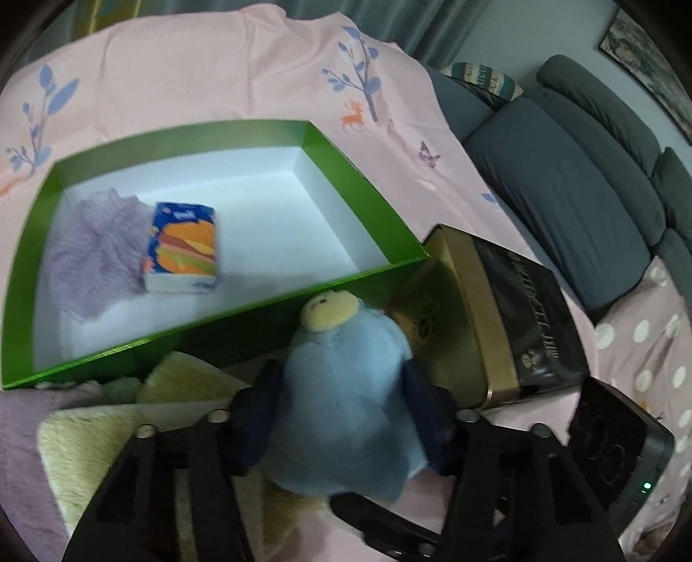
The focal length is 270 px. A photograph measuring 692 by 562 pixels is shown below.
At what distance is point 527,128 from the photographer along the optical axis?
0.53 meters

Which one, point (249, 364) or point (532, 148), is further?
point (532, 148)

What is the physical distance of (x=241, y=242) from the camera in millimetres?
210

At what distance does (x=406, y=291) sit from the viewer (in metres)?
0.19

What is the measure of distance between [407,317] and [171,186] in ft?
0.83

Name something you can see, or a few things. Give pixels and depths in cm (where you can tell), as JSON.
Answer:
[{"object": "tissue pack", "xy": [184, 246], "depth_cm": 15.6}, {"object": "tray", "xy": [376, 267]}, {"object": "knitted cloth", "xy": [94, 250]}, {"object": "plush toy", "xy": [346, 389], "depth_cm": 9.5}, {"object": "tin", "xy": [488, 311], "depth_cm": 13.0}, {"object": "towel", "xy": [173, 414], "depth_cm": 7.5}]

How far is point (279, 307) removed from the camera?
0.394ft

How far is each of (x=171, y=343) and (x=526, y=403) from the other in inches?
7.49

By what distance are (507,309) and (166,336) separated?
0.17 metres

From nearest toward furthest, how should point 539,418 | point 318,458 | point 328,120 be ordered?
point 318,458 < point 539,418 < point 328,120

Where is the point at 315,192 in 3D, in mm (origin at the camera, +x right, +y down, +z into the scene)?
(-28, -106, 259)

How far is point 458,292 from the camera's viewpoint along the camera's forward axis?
137 millimetres

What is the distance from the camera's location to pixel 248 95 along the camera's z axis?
1.029ft

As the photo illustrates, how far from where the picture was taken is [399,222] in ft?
0.59

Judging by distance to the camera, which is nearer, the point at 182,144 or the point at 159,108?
the point at 182,144

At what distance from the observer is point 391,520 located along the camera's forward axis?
0.244 feet

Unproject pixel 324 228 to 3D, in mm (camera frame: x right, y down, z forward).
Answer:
(-18, -65, 251)

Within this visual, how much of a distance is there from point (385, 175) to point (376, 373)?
1.080ft
